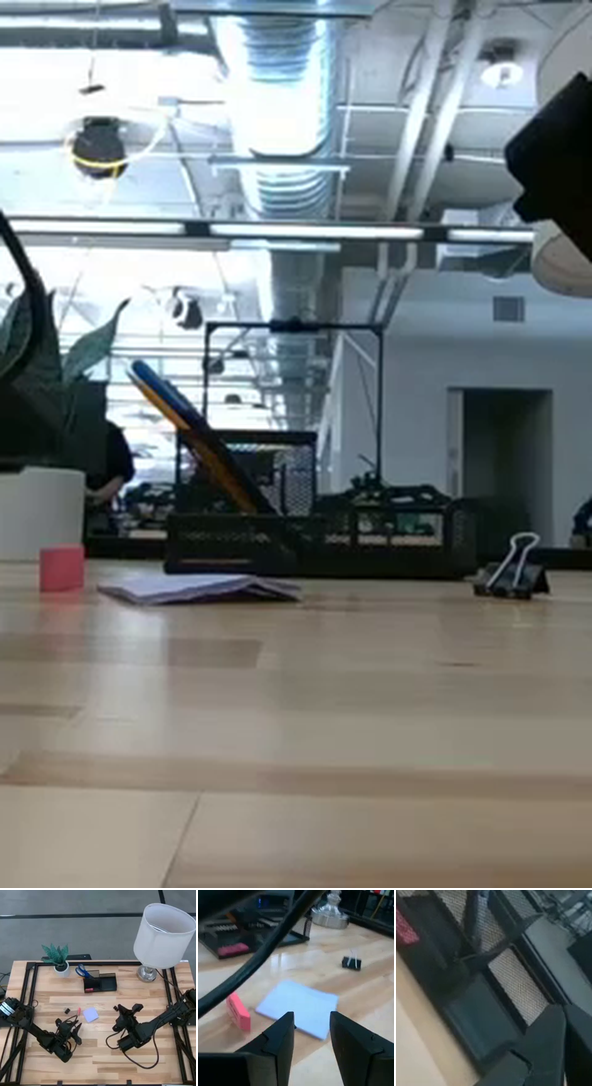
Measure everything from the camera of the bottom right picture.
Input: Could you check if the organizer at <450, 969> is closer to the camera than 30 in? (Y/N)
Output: Y
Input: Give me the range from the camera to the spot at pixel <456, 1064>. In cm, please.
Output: 33.5 cm
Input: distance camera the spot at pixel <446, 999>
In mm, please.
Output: 346 mm
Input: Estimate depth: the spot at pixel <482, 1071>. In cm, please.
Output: 34.4 cm
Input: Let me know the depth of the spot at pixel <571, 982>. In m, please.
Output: 2.632 m
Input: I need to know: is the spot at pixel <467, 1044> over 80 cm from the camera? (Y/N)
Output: N
